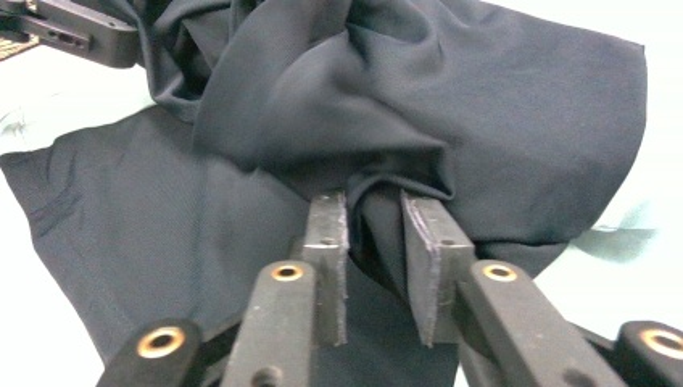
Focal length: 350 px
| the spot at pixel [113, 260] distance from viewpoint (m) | 0.16 |
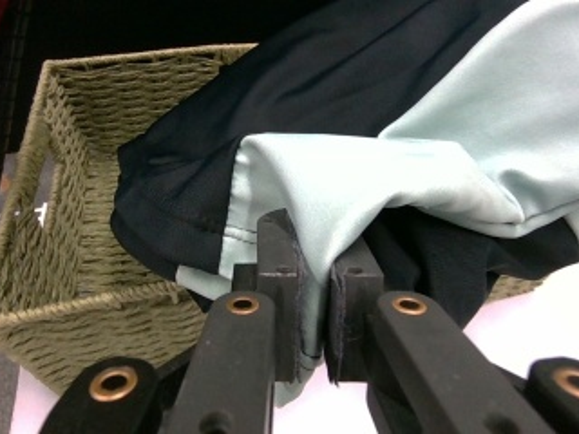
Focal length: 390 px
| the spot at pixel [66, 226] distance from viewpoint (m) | 0.29 |
